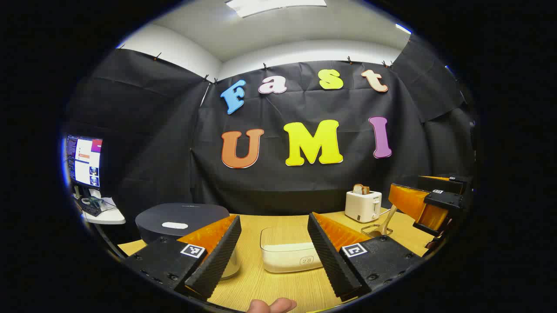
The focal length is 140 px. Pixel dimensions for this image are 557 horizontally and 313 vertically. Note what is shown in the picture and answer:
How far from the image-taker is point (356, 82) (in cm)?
72.0

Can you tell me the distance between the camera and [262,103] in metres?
0.889

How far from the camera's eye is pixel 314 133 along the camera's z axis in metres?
0.768

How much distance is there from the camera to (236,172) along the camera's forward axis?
2.739 feet

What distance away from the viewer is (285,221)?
647 millimetres

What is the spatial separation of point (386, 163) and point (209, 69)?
2175mm

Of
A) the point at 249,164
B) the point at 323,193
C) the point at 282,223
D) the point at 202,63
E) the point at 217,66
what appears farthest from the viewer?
the point at 217,66

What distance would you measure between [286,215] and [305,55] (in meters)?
1.748

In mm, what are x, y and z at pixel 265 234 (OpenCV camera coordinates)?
(-46, 320, 439)

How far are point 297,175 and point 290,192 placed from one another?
0.379 ft

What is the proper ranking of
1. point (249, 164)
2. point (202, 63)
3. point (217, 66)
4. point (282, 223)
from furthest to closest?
point (217, 66) → point (202, 63) → point (249, 164) → point (282, 223)

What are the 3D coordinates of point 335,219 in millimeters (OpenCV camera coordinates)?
(304, 365, 613)

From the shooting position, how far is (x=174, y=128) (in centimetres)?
75.5

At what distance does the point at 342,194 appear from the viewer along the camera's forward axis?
0.703 metres

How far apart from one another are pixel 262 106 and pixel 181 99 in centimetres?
64.7

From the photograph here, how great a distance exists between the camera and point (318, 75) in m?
0.795

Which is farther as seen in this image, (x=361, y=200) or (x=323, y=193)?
(x=323, y=193)

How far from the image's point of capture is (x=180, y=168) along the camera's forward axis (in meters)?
0.782

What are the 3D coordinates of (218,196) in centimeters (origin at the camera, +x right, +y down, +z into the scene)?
(-39.8, 29.4, 84.1)

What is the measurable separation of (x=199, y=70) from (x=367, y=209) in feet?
6.943

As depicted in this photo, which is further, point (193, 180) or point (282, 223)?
point (193, 180)

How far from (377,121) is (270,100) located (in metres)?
0.727

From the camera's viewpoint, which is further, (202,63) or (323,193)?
(202,63)
